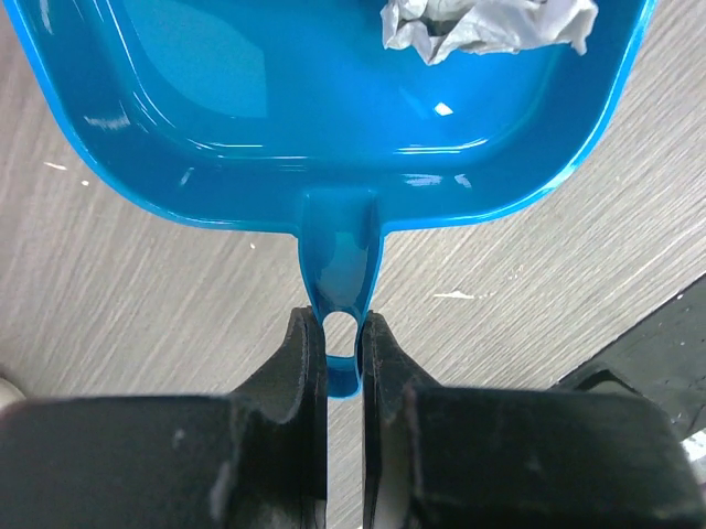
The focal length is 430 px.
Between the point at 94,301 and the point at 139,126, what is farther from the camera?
the point at 94,301

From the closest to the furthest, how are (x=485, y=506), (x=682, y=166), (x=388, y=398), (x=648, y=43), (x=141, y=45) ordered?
(x=485, y=506), (x=388, y=398), (x=141, y=45), (x=648, y=43), (x=682, y=166)

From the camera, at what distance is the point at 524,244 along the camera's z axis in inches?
9.62

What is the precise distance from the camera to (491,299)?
0.864 ft

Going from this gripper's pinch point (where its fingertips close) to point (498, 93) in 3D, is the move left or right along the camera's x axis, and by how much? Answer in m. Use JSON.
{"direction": "right", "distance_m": 0.038}

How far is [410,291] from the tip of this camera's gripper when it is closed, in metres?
0.122

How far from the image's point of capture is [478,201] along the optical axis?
10.3cm

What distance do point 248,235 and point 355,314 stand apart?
14.1 centimetres

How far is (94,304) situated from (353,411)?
0.195 m

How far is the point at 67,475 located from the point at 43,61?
3.27 inches

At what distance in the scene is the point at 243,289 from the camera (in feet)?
0.900

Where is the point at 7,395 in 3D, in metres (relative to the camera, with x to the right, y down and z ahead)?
(-0.261, 0.097, 0.322)

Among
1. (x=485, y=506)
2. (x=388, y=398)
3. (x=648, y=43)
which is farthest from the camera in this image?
(x=648, y=43)

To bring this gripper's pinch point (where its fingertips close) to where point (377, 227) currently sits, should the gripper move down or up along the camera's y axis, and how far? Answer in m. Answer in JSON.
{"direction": "up", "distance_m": 0.028}

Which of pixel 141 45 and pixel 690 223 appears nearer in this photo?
pixel 141 45

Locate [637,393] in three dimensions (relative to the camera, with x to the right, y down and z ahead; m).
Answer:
(0.190, 0.085, 0.287)

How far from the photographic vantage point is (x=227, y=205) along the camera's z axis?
104 mm

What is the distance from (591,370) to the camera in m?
0.285

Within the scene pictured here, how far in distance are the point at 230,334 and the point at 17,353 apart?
0.555 feet

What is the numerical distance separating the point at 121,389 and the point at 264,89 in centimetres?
30.5

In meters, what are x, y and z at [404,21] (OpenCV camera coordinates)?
(0.011, -0.054, 0.094)

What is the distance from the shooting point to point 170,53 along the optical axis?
0.097m

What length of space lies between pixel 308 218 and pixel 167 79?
1.81 inches

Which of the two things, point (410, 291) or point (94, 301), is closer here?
point (410, 291)

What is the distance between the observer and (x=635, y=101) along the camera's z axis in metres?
0.204

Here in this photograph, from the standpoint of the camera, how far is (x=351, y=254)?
11.8 cm

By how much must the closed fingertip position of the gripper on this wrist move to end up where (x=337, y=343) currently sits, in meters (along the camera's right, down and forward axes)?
(-0.008, 0.032, 0.136)
